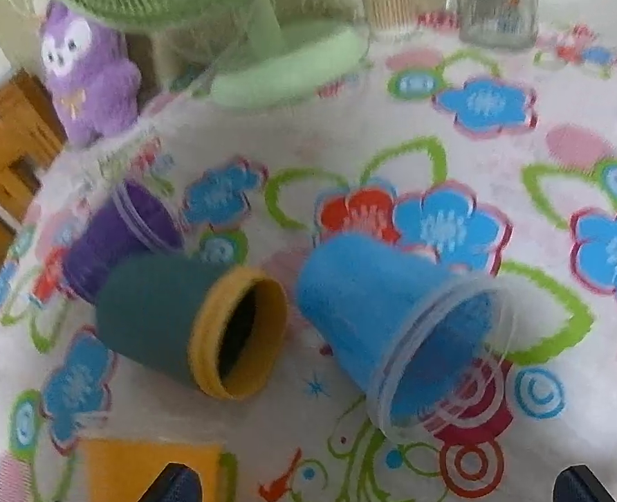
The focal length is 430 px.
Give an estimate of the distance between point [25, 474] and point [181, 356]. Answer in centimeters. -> ~20.1 cm
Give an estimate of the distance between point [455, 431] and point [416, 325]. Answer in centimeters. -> ~7.4 cm
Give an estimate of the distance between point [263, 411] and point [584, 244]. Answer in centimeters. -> ~20.5 cm
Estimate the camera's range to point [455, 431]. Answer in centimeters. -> Point [455, 431] sits about 17.3 cm away.
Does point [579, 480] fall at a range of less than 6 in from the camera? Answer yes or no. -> Yes.
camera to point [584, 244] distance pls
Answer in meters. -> Around 0.211 m.
